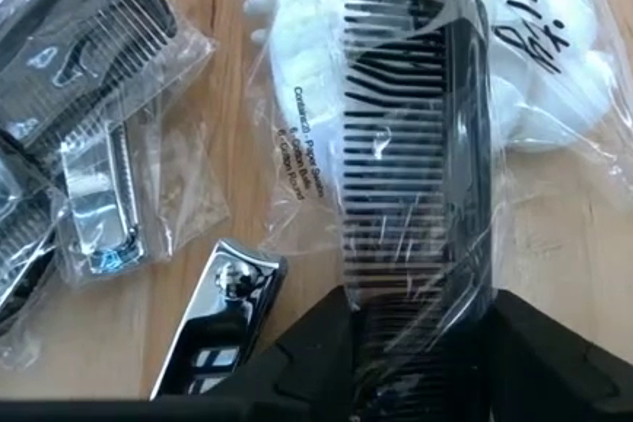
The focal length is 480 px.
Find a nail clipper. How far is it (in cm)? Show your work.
Pixel: (215, 324)
Opposite edges: (185, 314), (254, 345)
Apparent span = √((254 - 185)² + (345 - 314)²) = 76 px
Real span ≈ 1.5 cm
Depth = focal length × real span / apparent span = 480 × 1.5 / 76 = 9.5 cm
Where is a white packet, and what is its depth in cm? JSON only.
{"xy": [547, 60], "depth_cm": 10.1}
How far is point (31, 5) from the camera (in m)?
0.10
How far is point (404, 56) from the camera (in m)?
0.09
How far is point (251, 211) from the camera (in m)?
0.11
